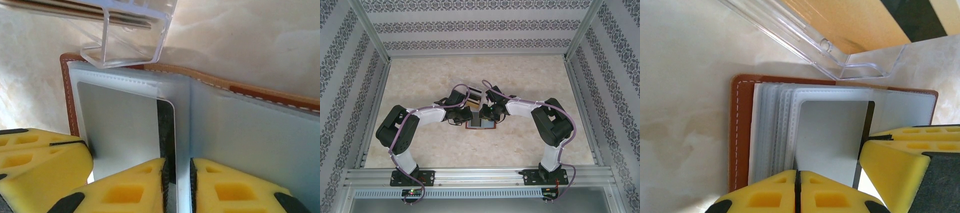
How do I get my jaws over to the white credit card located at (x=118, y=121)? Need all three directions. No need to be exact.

29 millimeters left, 10 millimeters up and 19 millimeters forward.

